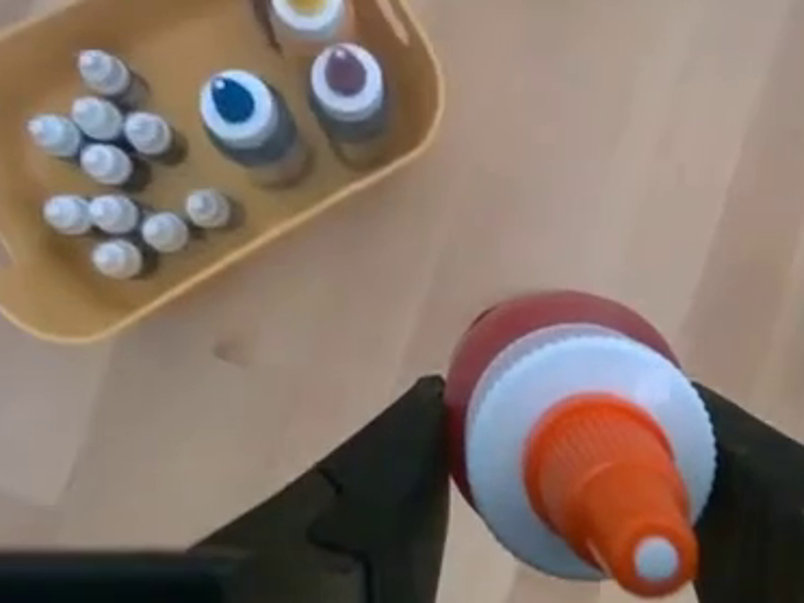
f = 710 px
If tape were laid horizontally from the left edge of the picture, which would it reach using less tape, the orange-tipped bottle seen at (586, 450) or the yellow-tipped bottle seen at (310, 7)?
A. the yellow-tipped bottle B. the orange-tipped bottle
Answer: A
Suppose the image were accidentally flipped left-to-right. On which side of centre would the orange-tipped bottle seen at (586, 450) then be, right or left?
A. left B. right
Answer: A
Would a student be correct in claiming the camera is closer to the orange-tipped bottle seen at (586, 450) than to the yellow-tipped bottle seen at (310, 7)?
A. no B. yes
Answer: B
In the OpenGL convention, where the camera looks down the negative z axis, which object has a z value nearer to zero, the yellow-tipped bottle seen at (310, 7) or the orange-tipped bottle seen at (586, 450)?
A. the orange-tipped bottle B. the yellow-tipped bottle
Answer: A
